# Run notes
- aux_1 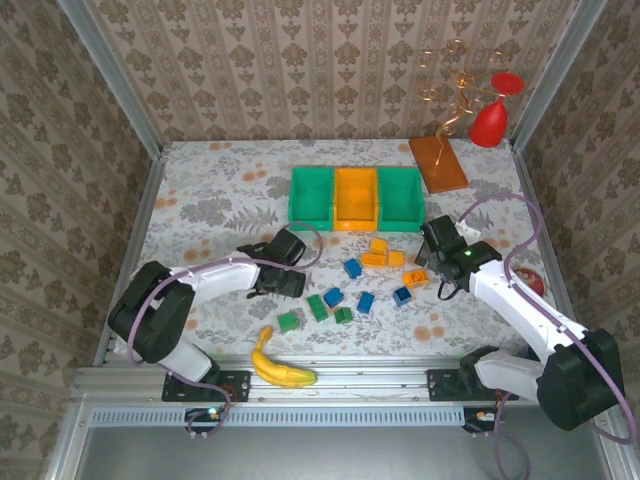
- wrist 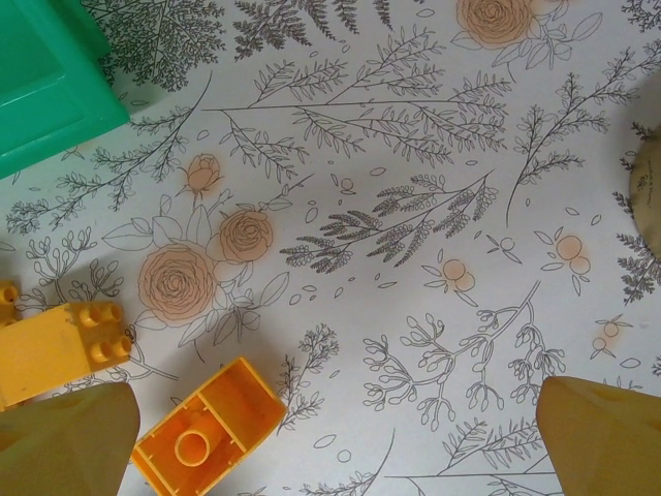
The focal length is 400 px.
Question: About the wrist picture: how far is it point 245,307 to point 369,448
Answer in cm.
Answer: 8.9 cm

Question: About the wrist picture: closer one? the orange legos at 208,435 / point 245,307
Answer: The orange legos at 208,435

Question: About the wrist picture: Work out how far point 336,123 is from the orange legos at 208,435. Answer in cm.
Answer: 15.4 cm

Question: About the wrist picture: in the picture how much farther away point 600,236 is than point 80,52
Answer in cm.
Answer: 4.1 cm

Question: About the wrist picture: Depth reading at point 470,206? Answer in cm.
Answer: 20.0 cm

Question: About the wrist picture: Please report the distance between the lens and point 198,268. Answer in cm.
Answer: 20.0 cm

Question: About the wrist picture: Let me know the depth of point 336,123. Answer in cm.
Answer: 20.6 cm

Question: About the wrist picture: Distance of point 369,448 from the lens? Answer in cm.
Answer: 18.9 cm

